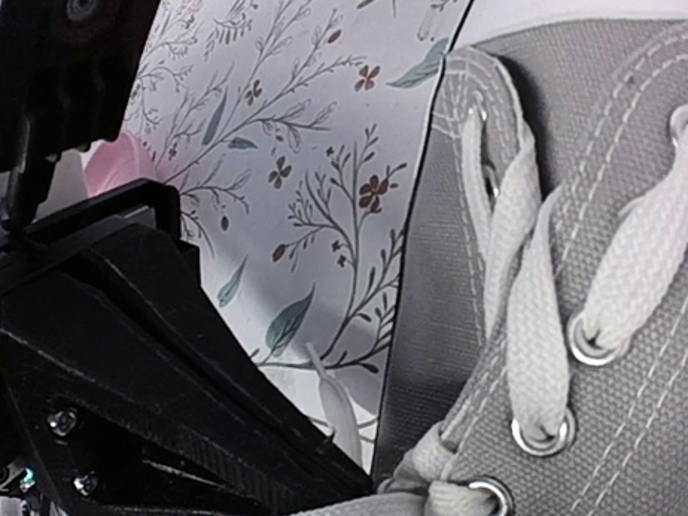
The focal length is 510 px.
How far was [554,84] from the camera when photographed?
80mm

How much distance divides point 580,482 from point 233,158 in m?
0.217

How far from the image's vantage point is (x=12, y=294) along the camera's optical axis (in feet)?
0.284

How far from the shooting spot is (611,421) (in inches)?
2.36

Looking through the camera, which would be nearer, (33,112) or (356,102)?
(33,112)

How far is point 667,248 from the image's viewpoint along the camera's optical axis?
0.189ft

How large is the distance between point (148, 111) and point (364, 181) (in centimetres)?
26.7

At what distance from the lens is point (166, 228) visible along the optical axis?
145 mm

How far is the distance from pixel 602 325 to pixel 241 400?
0.211 feet

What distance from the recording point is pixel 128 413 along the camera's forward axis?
8.3 centimetres

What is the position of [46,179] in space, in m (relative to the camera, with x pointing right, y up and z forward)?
(-0.065, 0.017, 0.097)

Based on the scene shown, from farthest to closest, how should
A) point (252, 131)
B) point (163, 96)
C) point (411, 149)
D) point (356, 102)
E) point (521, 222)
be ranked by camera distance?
point (163, 96) → point (252, 131) → point (356, 102) → point (411, 149) → point (521, 222)

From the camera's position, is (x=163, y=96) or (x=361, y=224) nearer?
(x=361, y=224)

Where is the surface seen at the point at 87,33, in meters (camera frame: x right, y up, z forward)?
(-0.044, 0.038, 0.073)

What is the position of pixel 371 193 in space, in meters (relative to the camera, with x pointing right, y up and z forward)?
(0.009, 0.022, 0.169)

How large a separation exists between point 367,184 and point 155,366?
104 millimetres

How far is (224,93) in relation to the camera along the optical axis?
0.889 ft

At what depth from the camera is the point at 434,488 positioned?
78 millimetres

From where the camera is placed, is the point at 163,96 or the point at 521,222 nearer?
the point at 521,222

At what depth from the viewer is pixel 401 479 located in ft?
0.286

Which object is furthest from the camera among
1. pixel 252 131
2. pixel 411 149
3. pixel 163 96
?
pixel 163 96

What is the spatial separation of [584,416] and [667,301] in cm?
2.0
